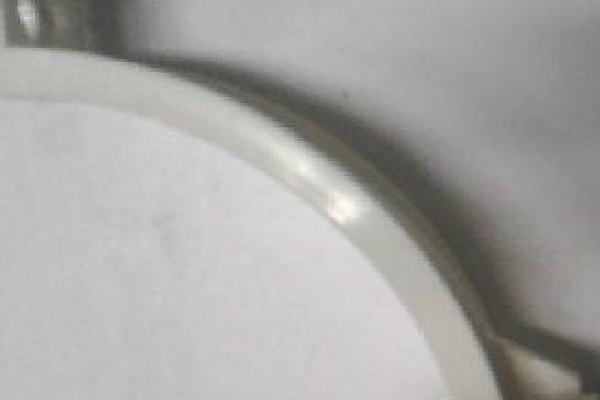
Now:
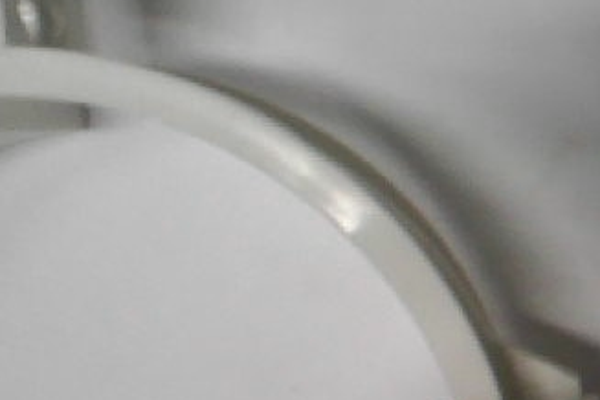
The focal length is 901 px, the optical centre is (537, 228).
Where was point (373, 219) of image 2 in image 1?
moved
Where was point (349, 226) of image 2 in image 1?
moved
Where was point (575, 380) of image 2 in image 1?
moved
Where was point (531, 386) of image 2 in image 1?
moved
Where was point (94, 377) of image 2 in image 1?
out of view
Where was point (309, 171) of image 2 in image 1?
moved
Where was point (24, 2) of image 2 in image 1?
moved
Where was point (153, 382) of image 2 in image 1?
out of view
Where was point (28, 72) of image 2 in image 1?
moved
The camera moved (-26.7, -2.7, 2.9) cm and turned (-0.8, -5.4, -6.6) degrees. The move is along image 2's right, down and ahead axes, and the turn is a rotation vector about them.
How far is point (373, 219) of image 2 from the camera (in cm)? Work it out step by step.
Match in image 1: it moved, so can't triangulate
Depth by eye ≈ 10.6 cm
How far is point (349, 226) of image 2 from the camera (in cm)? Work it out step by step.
Match in image 1: it moved, so can't triangulate
Depth by eye ≈ 10.7 cm
